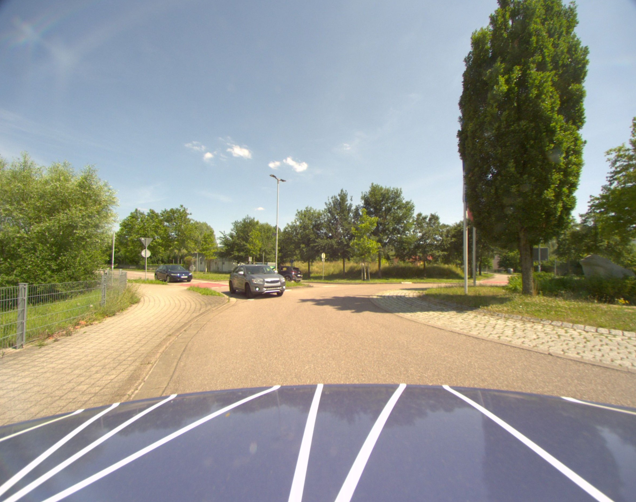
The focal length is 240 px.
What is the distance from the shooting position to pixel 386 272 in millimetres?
35783

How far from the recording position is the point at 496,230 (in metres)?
7.74

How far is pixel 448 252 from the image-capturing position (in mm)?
32535

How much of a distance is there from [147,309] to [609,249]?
40.7 metres

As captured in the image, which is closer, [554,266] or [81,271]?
[81,271]

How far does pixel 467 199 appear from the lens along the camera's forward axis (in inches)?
316

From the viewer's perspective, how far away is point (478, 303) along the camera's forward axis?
8.09 m

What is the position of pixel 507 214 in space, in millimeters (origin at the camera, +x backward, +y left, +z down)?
(-7104, -5525, -1056)

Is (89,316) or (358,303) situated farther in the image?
(358,303)

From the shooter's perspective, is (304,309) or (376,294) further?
(376,294)

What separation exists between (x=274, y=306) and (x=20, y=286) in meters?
11.7

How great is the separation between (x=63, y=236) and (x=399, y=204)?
30.7 meters

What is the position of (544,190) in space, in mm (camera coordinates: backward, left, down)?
(-6562, -6081, -1619)

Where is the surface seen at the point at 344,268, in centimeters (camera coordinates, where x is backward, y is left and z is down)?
(-3270, -367, 236)

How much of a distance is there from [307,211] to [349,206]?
20.6 feet

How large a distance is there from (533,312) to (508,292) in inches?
145

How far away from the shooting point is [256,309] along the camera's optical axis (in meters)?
8.95

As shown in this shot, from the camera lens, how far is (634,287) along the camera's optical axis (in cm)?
667

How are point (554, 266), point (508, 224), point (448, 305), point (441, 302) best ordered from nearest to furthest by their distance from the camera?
point (508, 224), point (448, 305), point (441, 302), point (554, 266)

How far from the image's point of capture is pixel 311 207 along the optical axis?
35.3 metres

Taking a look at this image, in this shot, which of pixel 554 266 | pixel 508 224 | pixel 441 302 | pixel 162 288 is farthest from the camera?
pixel 554 266

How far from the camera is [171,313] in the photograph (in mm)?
7923

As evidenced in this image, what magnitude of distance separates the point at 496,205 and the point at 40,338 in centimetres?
1146
